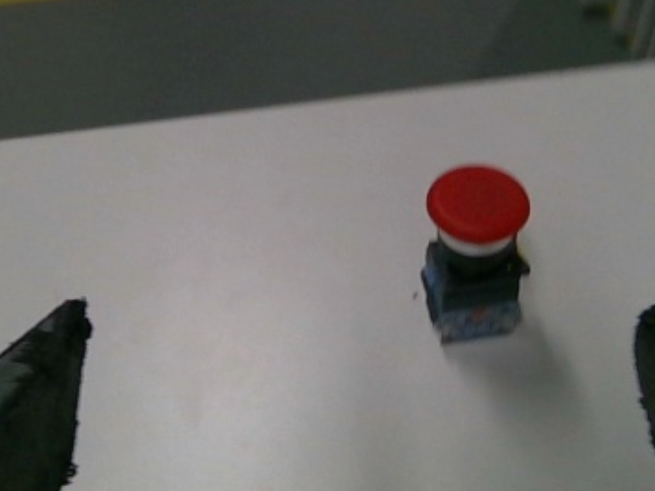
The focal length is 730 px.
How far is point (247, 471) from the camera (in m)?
0.29
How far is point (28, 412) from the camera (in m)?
0.08
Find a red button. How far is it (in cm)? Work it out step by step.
Position in the image: (477, 203)
Endpoints: (427, 205), (528, 205)
Size in pixels = 528 - 427 = 101 px
True size ~ 3.8 cm
Distance from the camera = focal length * true size / size in pixels = 730 * 3.8 / 101 = 27.5 cm
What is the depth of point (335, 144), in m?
0.43
